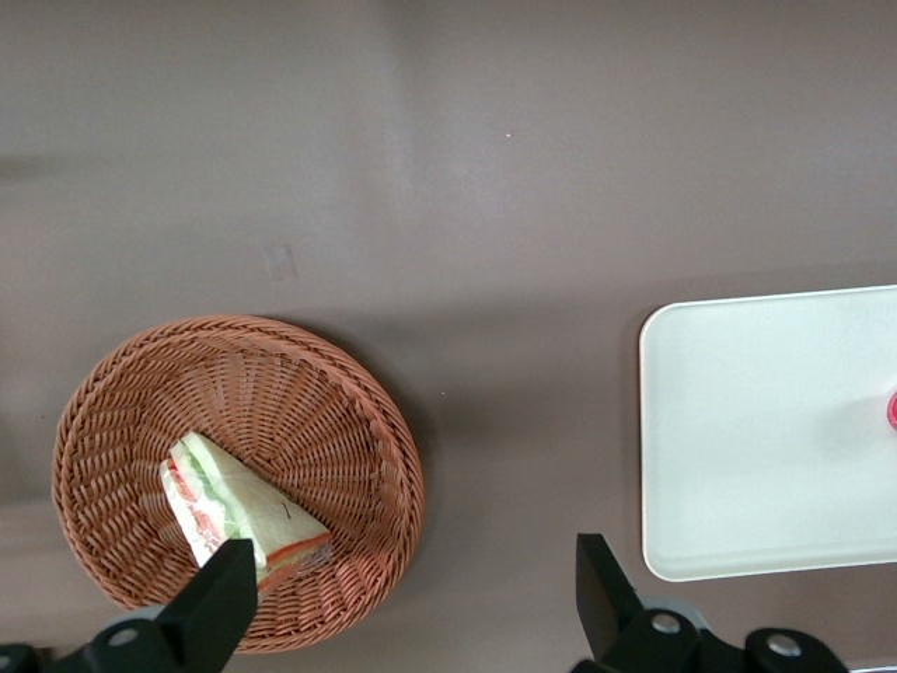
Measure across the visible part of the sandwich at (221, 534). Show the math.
Real span ≈ 8.0 cm
Endpoints: (198, 566), (263, 479)
Span in pixels = √((263 - 198)² + (566 - 479)²) = 109 px
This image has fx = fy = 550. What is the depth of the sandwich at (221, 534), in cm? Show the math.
Depth = focal length × real span / span in pixels = 550 × 8.0 / 109 = 40.4 cm
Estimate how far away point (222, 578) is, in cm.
12.5
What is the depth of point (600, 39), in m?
0.433
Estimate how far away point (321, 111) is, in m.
0.439
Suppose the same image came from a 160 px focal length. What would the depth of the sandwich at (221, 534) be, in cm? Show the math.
Depth = focal length × real span / span in pixels = 160 × 8.0 / 109 = 11.7 cm
